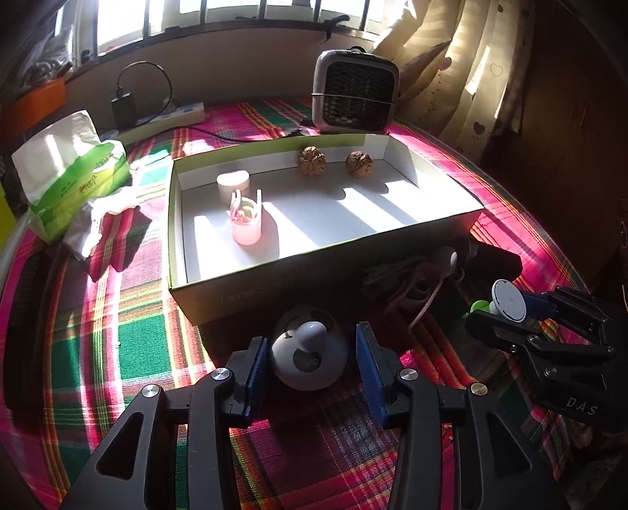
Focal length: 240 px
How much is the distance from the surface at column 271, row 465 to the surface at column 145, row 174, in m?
About 0.302 m apart.
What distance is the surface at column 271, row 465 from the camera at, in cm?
Roughly 8.4 cm.
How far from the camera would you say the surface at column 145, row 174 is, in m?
The depth is 0.220 m.
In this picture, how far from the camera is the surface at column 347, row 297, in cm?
Depth: 14.8 cm.
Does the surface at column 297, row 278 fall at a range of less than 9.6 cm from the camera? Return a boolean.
False
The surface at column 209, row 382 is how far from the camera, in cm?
Close to 7.1 cm.
